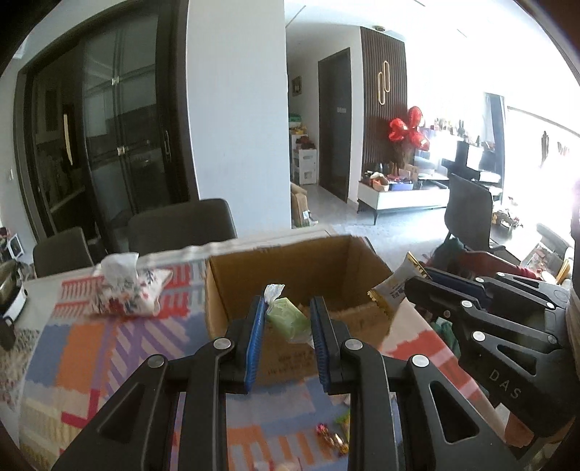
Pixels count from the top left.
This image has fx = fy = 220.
far object the pale green wrapped snack at pixel 288,320 vs the open brown cardboard box at pixel 362,260: open brown cardboard box
camera range to the spot at pixel 435,113 (cm): 213
the spot at pixel 337,254 distance to camera (cm): 36
distance from camera to the spot at pixel 443,104 (cm): 209
